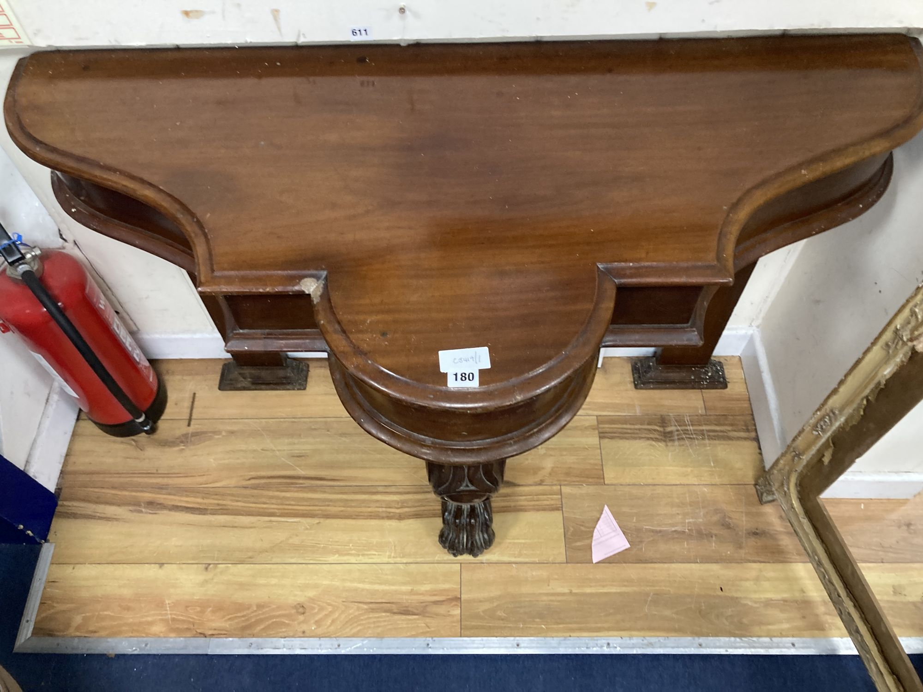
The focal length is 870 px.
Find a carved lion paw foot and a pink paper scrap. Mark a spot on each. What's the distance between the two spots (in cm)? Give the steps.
Carved lion paw foot: pixel (466, 527), depth ~ 165.5 cm
Pink paper scrap: pixel (607, 537), depth ~ 172.2 cm
Gap in the image plane ~ 28.3 cm
Depth gap = 172.2 - 165.5 = 6.7 cm
Distance = sqrt(gap in the image plane**2 + depth gap**2) = sqrt(28.3**2 + 6.7**2) = 29.1 cm
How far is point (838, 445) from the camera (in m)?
1.502
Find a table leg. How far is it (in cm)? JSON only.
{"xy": [694, 357], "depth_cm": 186.5}
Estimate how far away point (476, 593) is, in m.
1.671
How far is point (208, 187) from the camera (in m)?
1.154
